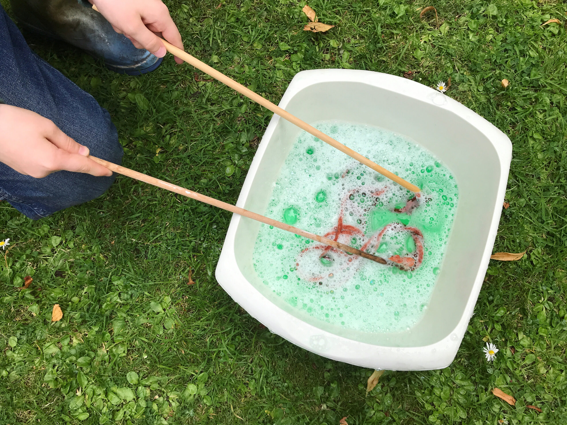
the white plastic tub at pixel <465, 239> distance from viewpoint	0.57 meters
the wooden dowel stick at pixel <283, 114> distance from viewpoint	0.52 meters
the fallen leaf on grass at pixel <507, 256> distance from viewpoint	0.63 meters
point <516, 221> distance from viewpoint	0.65 meters
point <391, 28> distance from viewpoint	0.69 meters
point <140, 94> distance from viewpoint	0.67 meters
